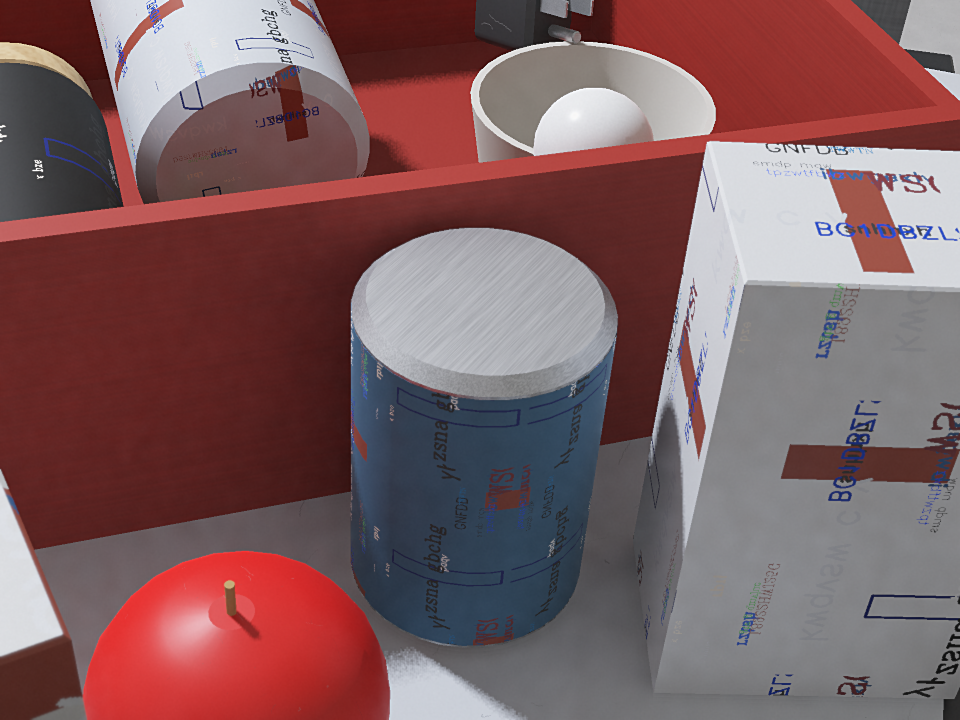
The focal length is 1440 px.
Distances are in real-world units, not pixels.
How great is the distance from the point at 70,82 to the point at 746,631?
30.2 centimetres

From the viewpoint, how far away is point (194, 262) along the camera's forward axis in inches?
16.16

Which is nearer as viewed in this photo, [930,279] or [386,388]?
[930,279]

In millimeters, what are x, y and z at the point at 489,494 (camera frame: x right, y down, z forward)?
(3, 37, 395)

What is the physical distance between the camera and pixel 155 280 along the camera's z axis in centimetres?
41.0

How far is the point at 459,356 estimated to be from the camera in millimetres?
377

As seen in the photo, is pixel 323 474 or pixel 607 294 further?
pixel 323 474

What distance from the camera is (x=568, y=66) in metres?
0.564

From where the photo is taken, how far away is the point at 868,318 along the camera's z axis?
1.117ft

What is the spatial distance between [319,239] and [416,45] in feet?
1.079

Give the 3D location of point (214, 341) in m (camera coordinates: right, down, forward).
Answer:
(-0.079, -0.006, 0.431)

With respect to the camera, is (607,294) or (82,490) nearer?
(607,294)

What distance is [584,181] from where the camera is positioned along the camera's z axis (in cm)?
43.6

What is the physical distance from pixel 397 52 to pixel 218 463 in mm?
320

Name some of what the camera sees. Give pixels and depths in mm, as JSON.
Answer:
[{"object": "box", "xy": [810, 431], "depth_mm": 364}]

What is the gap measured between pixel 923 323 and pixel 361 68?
420mm

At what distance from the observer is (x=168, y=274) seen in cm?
41.0

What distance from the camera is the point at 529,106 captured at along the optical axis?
0.567 m
